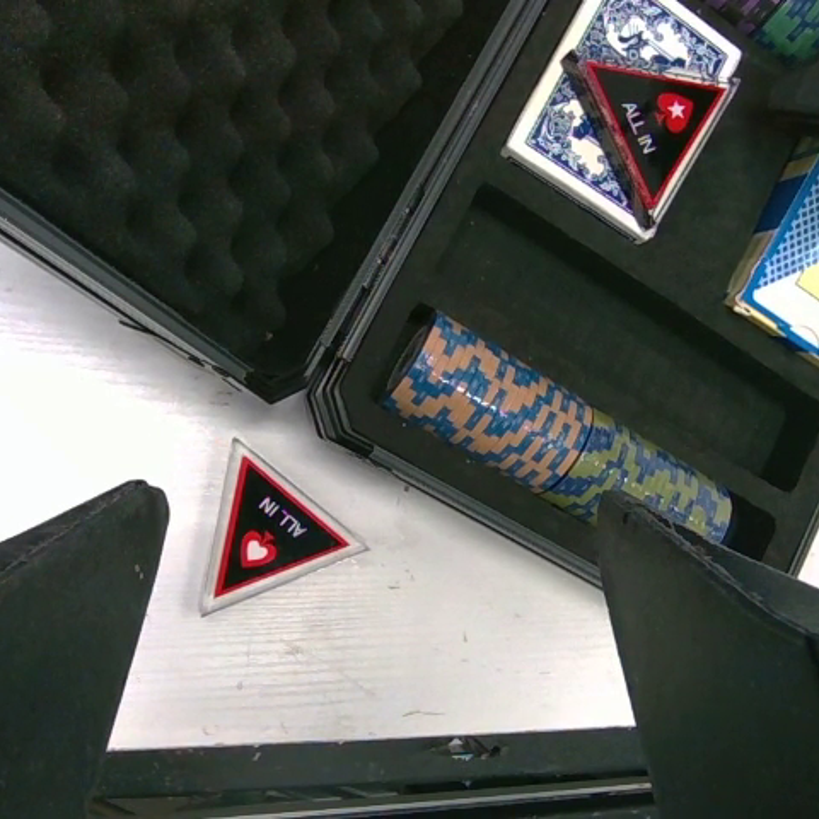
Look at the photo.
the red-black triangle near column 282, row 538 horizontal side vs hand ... Left
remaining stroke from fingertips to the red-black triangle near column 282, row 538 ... 7.1 cm
